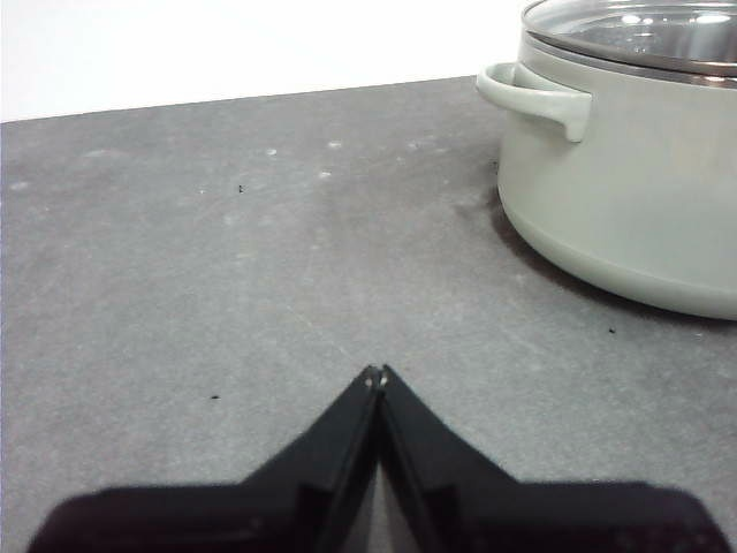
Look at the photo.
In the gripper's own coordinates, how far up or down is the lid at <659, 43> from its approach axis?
Up 3.8 inches
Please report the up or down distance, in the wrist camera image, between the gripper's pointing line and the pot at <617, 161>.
Up 1.3 inches
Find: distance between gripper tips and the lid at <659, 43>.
14.7 inches
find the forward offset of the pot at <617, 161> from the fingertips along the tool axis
5.9 inches
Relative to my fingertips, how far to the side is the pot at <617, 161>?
Right 4.7 inches
